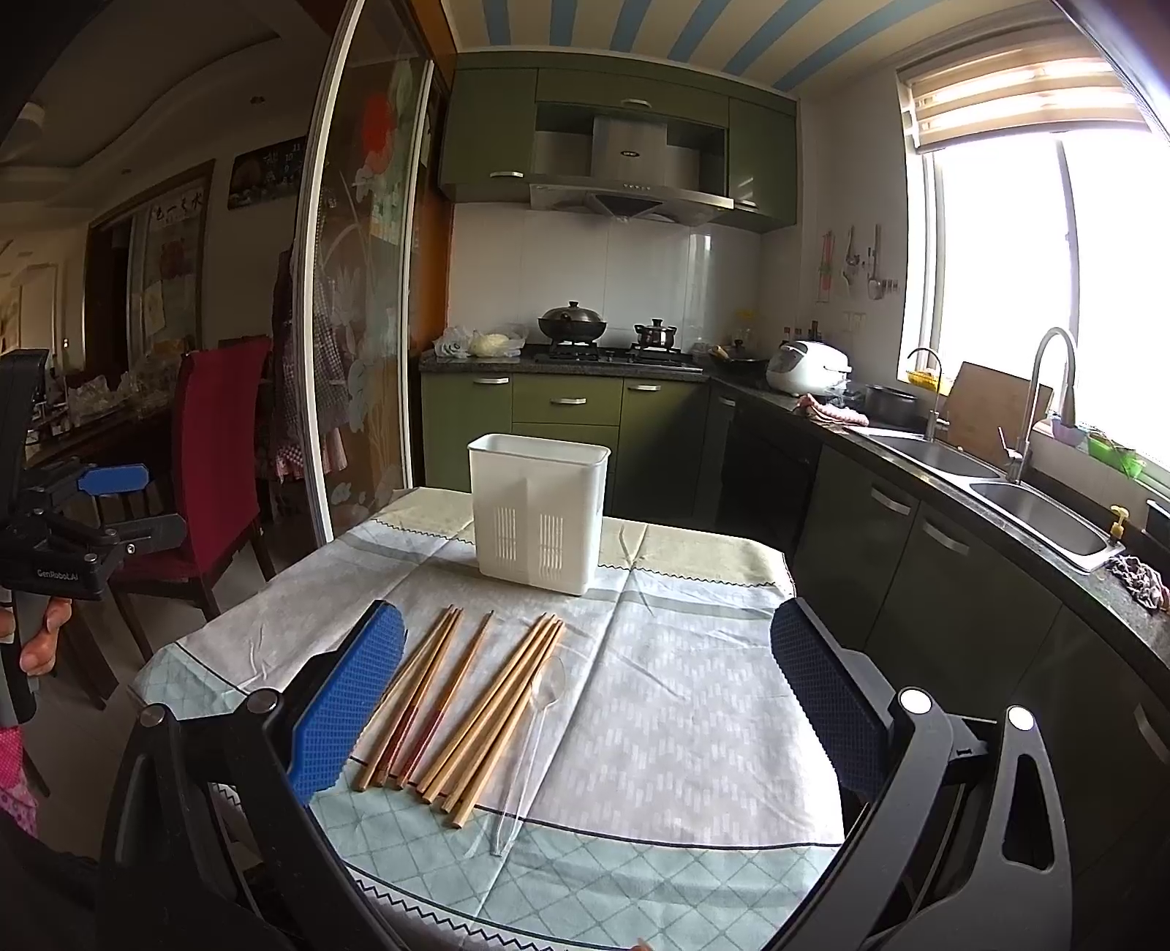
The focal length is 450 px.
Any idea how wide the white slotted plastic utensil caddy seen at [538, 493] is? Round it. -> 14 cm.
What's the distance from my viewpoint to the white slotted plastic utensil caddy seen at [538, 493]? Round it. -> 46 cm.
